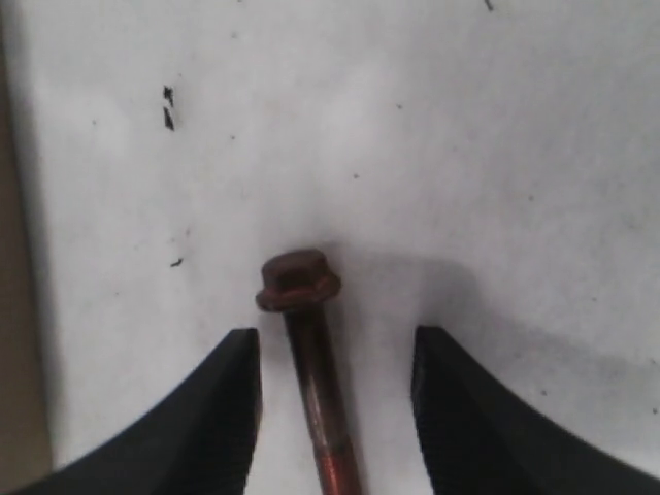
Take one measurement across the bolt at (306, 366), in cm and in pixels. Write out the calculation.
Actual span ~ 6.0 cm
Edges: (295, 252), (316, 463)
Apparent span = sqrt((316 - 295)**2 + (463 - 252)**2) = 212 px
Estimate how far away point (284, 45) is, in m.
0.135
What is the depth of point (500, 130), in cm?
12.5
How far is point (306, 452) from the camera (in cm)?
15.1
